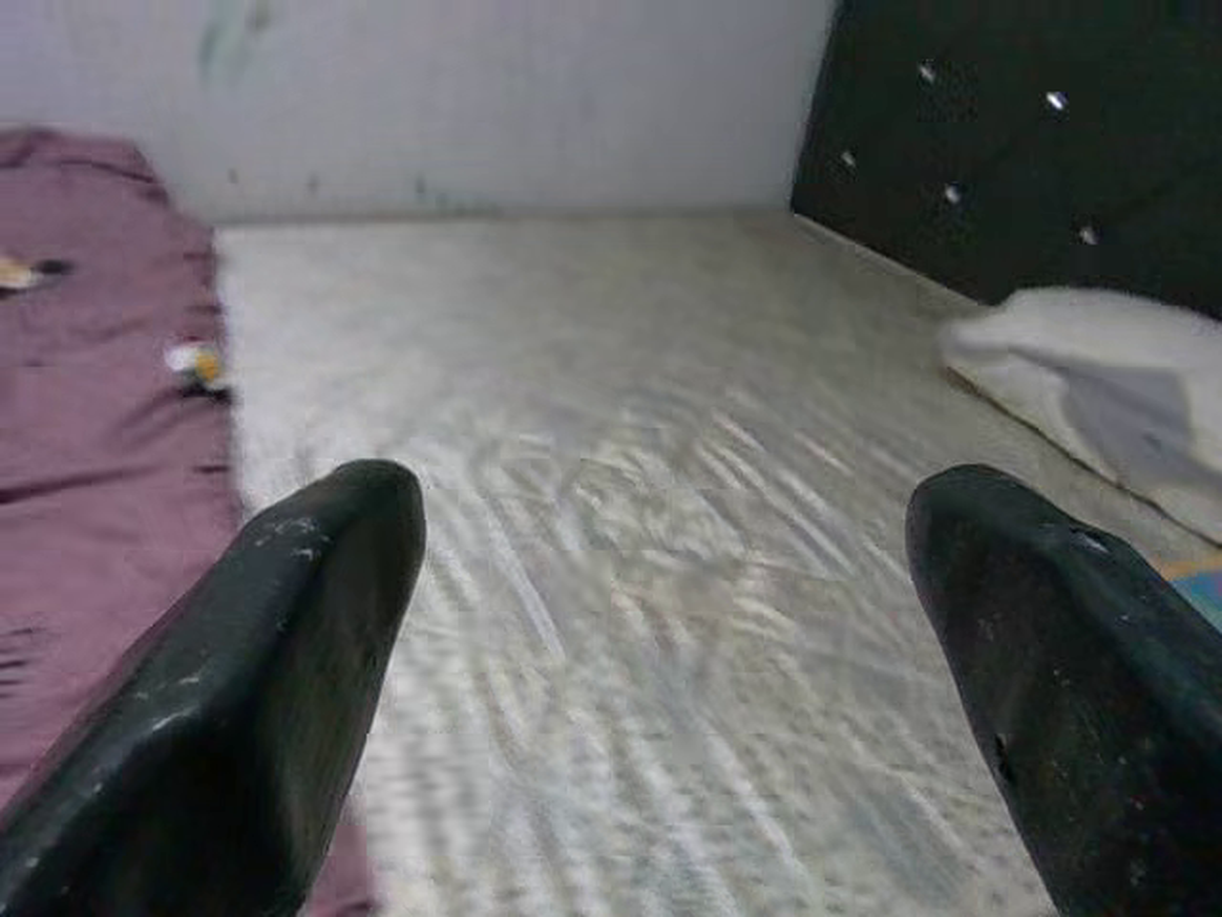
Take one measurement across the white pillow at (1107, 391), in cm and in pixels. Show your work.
Real span ≈ 22.5 cm
Edge pixels: (1071, 452), (1159, 304)
Apparent span = √((1159 − 1071)² + (452 − 304)²) = 172 px
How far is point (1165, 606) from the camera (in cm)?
6.7
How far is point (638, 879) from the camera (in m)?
0.456
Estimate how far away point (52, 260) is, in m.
0.943
